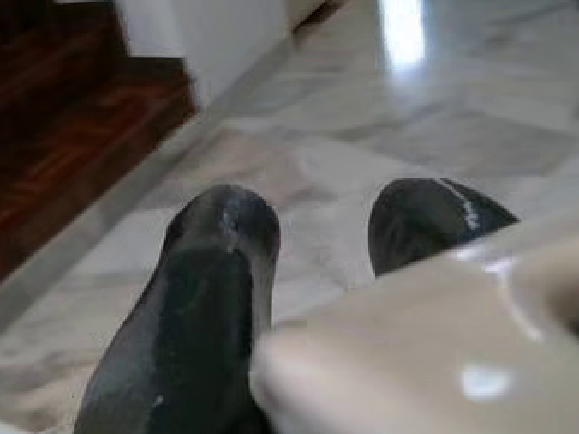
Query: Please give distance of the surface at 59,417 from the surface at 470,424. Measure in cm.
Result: 119.8 centimetres
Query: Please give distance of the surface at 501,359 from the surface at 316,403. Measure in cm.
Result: 2.6 centimetres
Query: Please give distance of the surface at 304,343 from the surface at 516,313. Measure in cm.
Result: 3.3 centimetres
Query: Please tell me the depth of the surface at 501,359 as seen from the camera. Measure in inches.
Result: 3.8 inches
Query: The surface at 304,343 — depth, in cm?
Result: 10.6 centimetres
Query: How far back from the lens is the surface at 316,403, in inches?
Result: 3.8 inches
